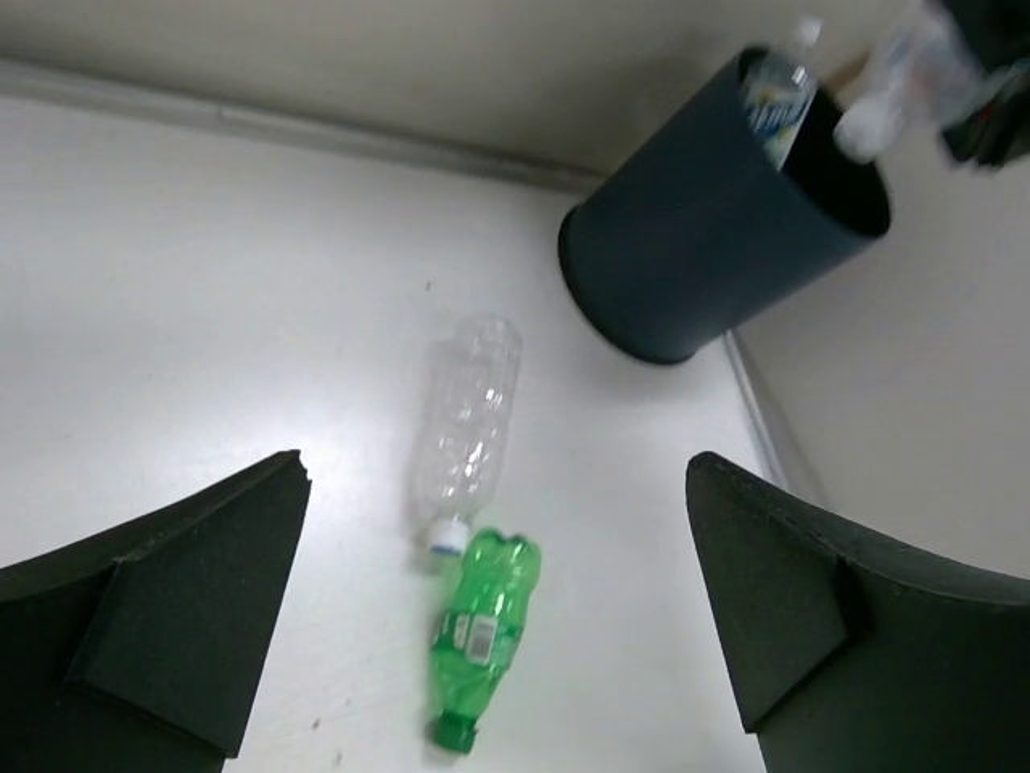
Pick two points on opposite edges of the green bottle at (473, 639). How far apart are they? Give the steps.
Physical size ≈ 5.8 cm
Edge pixels: (440, 627), (513, 653)
Apparent size = sqrt((513 - 440)^2 + (653 - 627)^2) = 77 px
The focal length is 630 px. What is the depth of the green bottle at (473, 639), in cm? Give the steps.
Depth = focal length * physical size / apparent size = 630 * 5.8 / 77 = 47.5 cm
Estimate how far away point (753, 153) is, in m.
0.521
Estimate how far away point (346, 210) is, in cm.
59.3
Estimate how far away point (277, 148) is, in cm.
57.8
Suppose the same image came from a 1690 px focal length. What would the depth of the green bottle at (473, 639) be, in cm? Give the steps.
Depth = focal length * physical size / apparent size = 1690 * 5.8 / 77 = 127.3 cm
